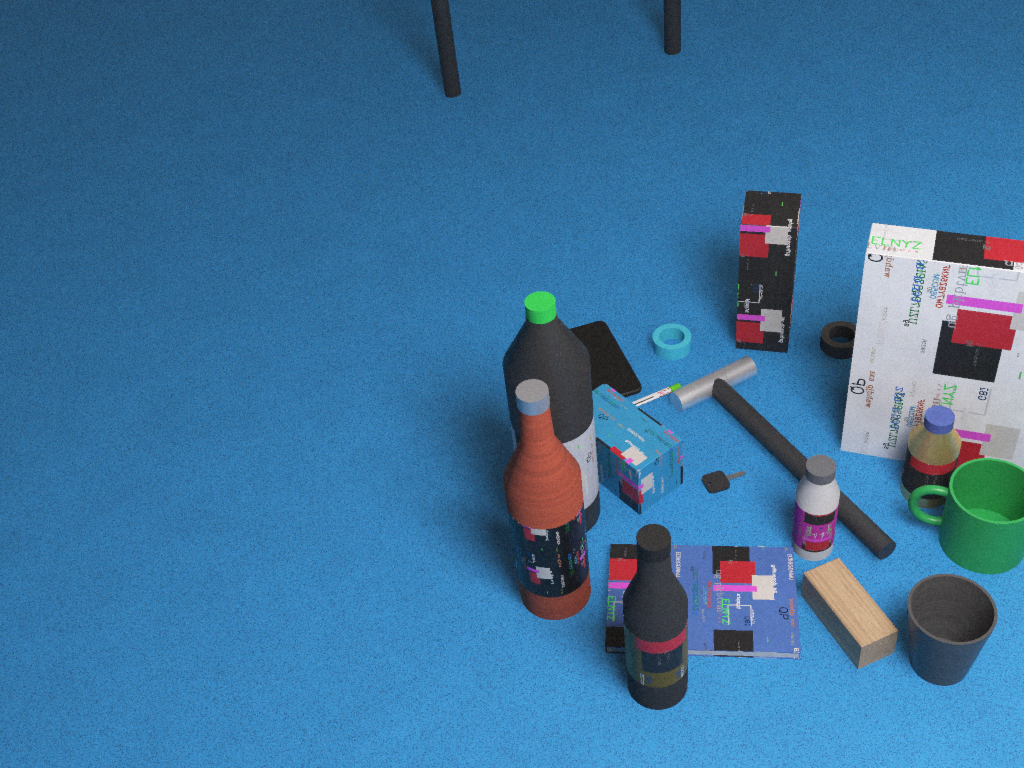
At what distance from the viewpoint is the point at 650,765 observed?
1.18m

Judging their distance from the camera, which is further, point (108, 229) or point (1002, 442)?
point (108, 229)

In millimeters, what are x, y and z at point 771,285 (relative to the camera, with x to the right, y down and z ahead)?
(311, -118, 1497)

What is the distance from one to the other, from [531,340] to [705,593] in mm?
331

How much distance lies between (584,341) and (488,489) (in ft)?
0.86

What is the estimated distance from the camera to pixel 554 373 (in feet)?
4.01

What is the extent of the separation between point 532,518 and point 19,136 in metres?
1.37

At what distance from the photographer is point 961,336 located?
4.181ft

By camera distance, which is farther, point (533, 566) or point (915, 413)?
point (915, 413)

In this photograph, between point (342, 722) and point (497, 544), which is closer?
point (342, 722)

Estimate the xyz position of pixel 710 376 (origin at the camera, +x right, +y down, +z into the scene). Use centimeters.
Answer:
(24.0, -0.9, 151.2)

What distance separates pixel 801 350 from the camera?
156.7 cm

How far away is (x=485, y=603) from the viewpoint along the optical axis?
133.6 cm

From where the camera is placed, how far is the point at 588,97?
203.8 cm

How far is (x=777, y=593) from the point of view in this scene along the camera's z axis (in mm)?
1296

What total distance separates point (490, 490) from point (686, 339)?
32.8cm

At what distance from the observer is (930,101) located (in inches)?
76.22

